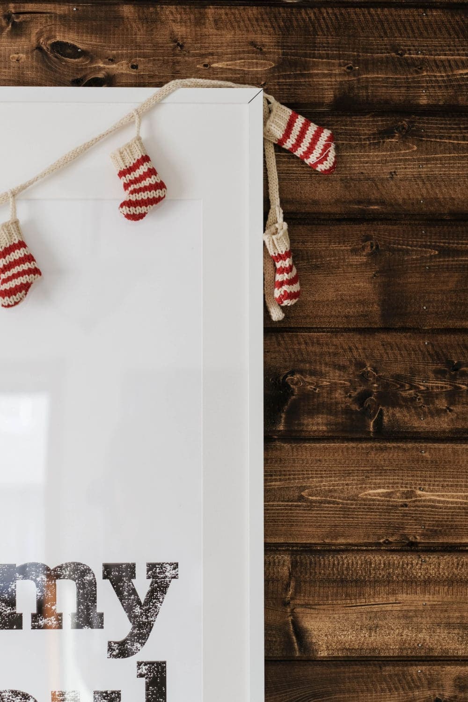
Operator: What's the camera depth reading for the christmas stocking @ (x=282, y=263)?
A) 35 centimetres
B) 17 centimetres
C) 138 centimetres
D) 69 centimetres
Robot: D
Operator: Tell me how far it is between the spot at (x=438, y=169) and the christmas stocking @ (x=282, y=263).
A) 20 centimetres
B) 12 centimetres
Robot: A
Operator: Quick one: depth of the spot at (x=167, y=147)?
A) 68 centimetres
B) 31 centimetres
C) 100 centimetres
D) 46 centimetres
Robot: A
Operator: Find the distance between the spot at (x=167, y=147) and the spot at (x=229, y=148).
A) 15 centimetres
B) 6 centimetres
C) 24 centimetres
D) 9 centimetres
Robot: B
Operator: distance from camera to the spot at (x=438, y=169)?
A) 120 centimetres
B) 75 centimetres
Robot: B
